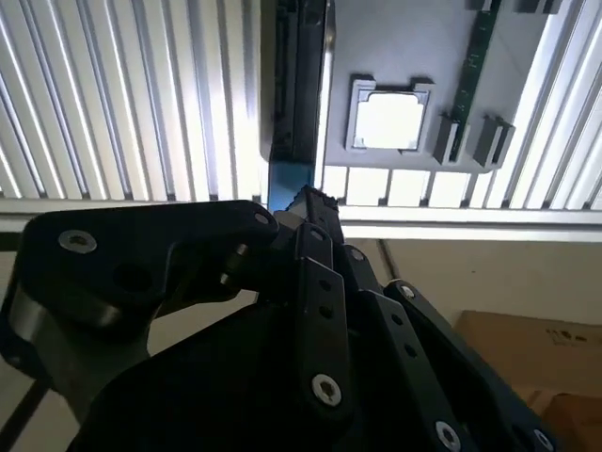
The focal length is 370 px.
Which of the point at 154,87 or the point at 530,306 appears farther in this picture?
the point at 530,306

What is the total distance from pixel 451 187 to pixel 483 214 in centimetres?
4.6

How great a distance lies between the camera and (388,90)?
287mm

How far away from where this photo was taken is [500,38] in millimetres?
267

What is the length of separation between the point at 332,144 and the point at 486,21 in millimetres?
138

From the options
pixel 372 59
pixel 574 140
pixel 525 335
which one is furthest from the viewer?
pixel 525 335

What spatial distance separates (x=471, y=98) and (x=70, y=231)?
11.06 inches

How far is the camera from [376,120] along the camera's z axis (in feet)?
0.949

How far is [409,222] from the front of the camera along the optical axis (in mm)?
363

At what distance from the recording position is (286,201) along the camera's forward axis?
170mm

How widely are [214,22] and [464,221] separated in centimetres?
28.1

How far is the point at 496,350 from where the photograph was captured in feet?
3.971

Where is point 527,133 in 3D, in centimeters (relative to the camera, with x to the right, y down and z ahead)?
(19.3, -7.7, 31.3)

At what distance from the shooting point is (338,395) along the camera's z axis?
0.215 ft

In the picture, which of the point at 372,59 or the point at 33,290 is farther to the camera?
the point at 372,59

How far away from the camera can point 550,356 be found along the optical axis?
45.24 inches

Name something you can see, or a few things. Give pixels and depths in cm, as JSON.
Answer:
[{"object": "disk", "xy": [299, 85], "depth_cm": 14.6}]

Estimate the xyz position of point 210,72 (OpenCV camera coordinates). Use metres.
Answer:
(-0.069, -0.118, 0.288)
